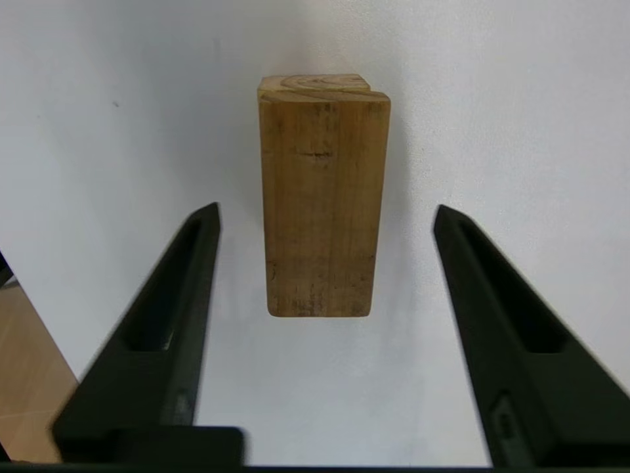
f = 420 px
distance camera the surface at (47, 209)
about 17.4 centimetres
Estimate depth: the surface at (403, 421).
about 25.9 centimetres
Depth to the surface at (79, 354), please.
about 20.7 centimetres
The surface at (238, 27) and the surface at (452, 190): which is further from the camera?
the surface at (452, 190)
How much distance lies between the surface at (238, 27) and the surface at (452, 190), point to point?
about 11.0 centimetres
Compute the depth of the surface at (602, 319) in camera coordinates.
about 23.5 centimetres
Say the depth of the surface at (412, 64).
about 16.3 centimetres
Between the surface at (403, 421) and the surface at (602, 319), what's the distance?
about 12.2 centimetres
